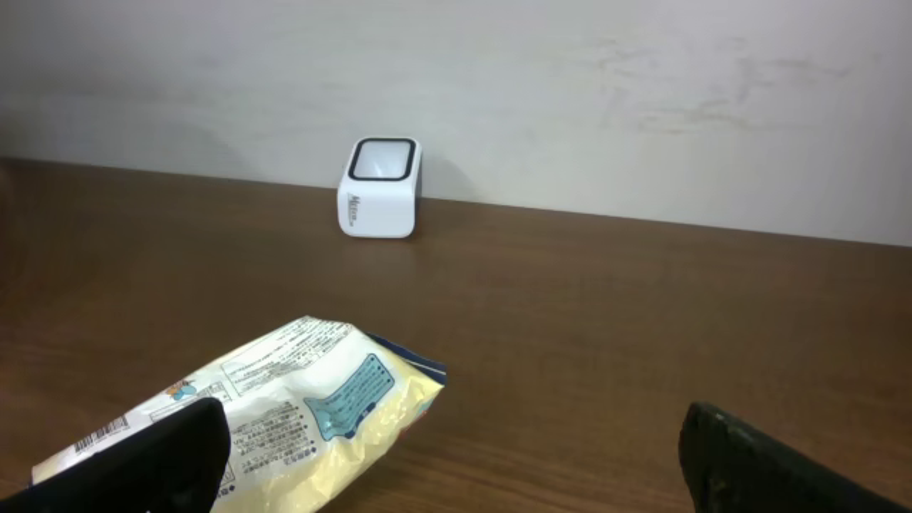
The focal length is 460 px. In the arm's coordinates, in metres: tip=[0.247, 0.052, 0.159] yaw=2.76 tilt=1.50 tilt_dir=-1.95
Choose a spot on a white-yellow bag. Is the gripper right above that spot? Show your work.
White-yellow bag: at (321, 389)
Where the gripper would land: below the picture
Error right in the picture ~ -0.086 m
Error up in the picture ~ 0.151 m
Picture right, in the arm's axes = (cos(yaw), sin(yaw)) = (cos(2.76), sin(2.76)) = (-0.928, 0.372)
Picture up, in the arm's axes = (-sin(yaw), cos(yaw)) = (-0.372, -0.928)
Move = error right * picture right + error up * picture up = -0.086 * (-0.928, 0.372) + 0.151 * (-0.372, -0.928) = (0.024, -0.172) m
Goal = tip + move = (0.247, 0.052) + (0.024, -0.172) = (0.271, -0.120) m
Length of the move = sqrt(0.024**2 + (-0.172)**2) = 0.174 m
Lined up (within 0.02 m)? 0.174 >= 0.02, so no
